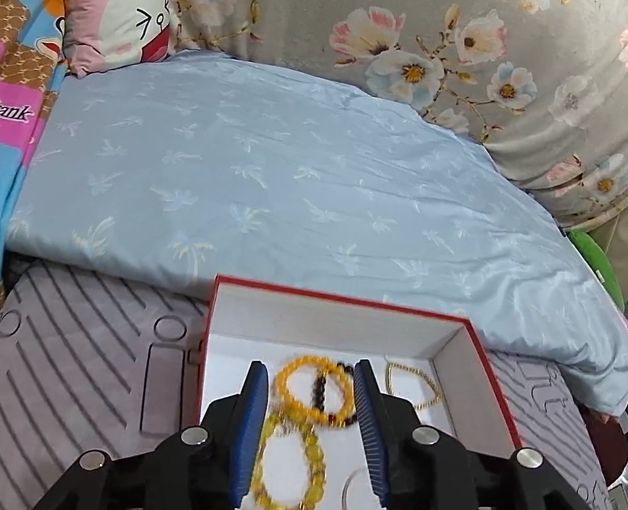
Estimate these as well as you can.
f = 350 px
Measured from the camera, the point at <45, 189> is 10.5 in away.
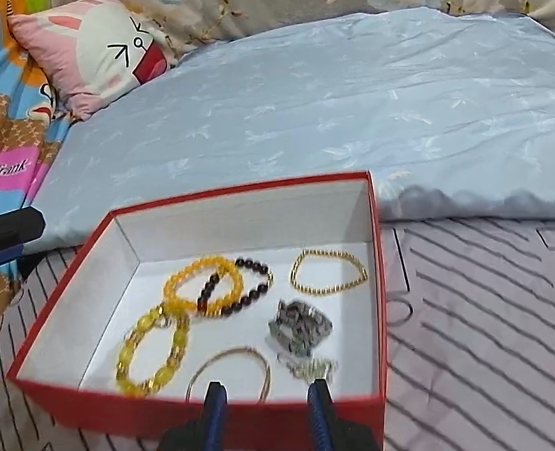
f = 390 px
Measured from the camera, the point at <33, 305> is 14.0 in away.
